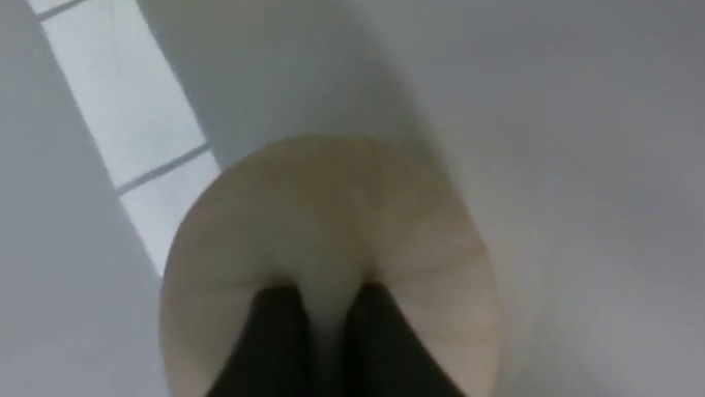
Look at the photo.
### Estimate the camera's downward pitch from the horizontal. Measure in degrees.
64°

